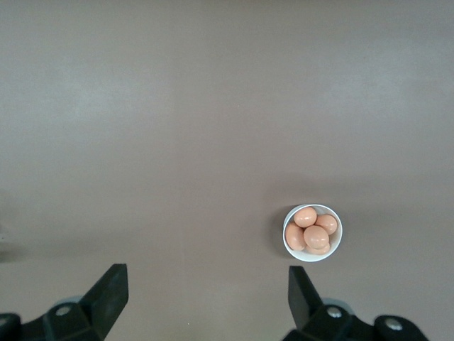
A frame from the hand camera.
Prompt: How far are the gripper fingertips from the bowl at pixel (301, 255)? I need it in millimeters. Tell me briefly.
Response: My estimate: 424 millimeters.

Prompt: In the approach direction, what's the distance between the fingertips and the smooth tan egg at pixel (294, 232)? I need it in millimeters. Tell me briefly.
Response: Around 365 millimeters forward.

Prompt: Where does the tan-brown egg at pixel (325, 220) sit laterally compared with the fingertips? I need it in millimeters. Answer in a sentence.
Response: It comes to 203 millimeters right.

Prompt: How far in the gripper's pointing direction does the tan-brown egg at pixel (325, 220) lie beyond the fingertips? I need it in millimeters. Tell me briefly.
Response: About 363 millimeters, forward only.

Prompt: Would you need to slide right to line up with the smooth tan egg at pixel (294, 232)? Answer yes or no.
Response: Yes.

